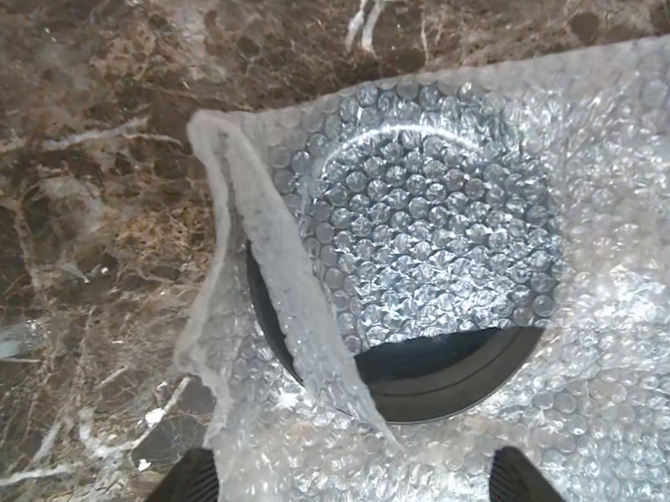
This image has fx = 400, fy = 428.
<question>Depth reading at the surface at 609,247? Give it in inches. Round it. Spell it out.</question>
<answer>eight inches</answer>
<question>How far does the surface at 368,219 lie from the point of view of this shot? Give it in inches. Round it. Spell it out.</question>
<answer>eight inches</answer>
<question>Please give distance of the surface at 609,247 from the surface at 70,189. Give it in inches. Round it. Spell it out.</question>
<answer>eleven inches</answer>
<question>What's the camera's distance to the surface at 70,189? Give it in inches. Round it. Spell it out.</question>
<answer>seven inches</answer>
